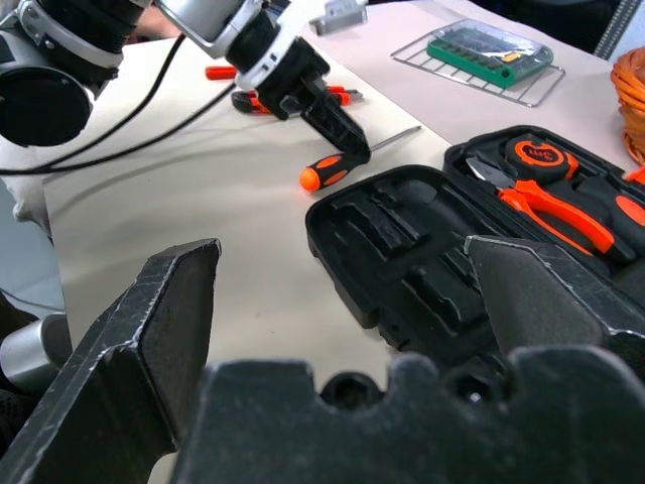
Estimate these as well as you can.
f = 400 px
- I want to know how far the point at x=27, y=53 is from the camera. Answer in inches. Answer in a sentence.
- The point at x=27, y=53 sits about 10.2 inches away.
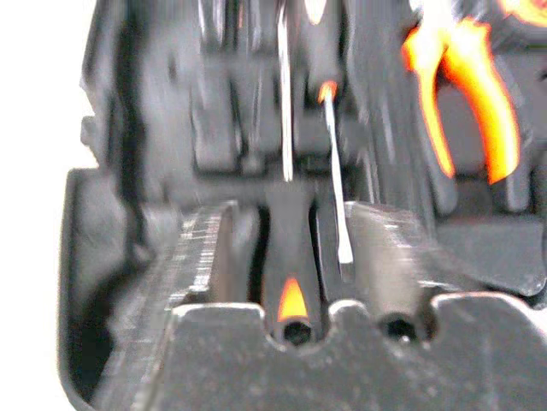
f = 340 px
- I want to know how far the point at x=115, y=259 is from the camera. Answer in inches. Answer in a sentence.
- The point at x=115, y=259 sits about 5.2 inches away.
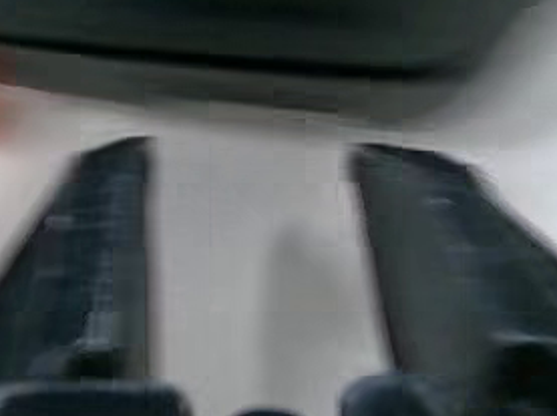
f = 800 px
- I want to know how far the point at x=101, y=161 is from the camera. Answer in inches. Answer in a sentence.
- The point at x=101, y=161 sits about 3.7 inches away.
